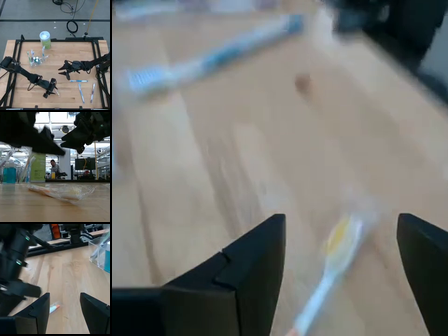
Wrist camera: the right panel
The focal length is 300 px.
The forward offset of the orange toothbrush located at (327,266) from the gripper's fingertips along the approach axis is 4.5 cm.
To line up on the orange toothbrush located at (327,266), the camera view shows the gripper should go down.
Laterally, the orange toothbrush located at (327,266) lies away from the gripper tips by 0.2 cm to the left.
